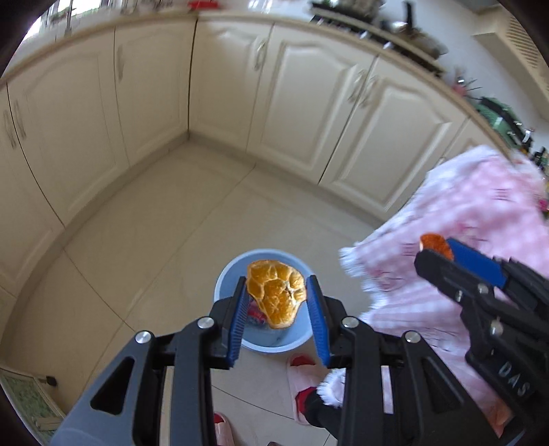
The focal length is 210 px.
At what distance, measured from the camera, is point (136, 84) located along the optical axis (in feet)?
1.84

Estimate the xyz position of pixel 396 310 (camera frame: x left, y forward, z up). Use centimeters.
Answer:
(-17.7, 26.1, -12.0)

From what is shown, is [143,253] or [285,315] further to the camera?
[143,253]

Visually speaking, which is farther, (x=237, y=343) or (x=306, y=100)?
(x=306, y=100)

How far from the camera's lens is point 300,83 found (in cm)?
68.0

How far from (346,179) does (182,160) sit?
0.85 meters

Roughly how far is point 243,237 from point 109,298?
57.9 centimetres

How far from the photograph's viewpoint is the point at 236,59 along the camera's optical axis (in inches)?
26.93

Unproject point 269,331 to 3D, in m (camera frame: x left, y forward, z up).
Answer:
(0.021, 0.620, -0.323)

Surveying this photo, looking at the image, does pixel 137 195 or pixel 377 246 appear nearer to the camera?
pixel 377 246

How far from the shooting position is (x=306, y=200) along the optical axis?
1042 millimetres

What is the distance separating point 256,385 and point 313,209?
2.609 ft

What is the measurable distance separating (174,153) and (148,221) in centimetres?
49.4

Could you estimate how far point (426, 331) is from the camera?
209 millimetres

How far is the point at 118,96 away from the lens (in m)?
0.52

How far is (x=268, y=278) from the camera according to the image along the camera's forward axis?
0.12 m

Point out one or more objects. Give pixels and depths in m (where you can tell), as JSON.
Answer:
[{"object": "kitchen floor", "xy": [171, 223], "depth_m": 0.786}, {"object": "blue bin", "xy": [264, 337], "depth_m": 0.605}, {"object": "pink checked garment", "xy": [480, 213]}]

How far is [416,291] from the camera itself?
256 mm
